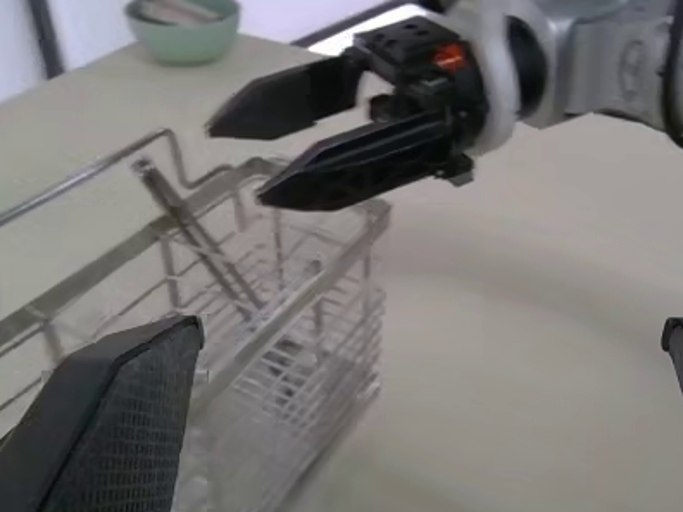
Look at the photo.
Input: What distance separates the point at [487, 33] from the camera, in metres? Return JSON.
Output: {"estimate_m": 0.273}
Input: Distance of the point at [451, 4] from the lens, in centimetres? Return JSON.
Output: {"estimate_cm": 32.3}
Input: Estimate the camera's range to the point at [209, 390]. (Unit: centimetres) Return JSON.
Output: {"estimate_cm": 22.7}
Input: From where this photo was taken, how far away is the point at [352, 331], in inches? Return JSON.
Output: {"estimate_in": 13.6}
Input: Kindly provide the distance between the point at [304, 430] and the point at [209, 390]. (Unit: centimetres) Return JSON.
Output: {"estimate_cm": 12.9}
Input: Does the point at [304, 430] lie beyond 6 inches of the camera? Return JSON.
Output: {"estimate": true}
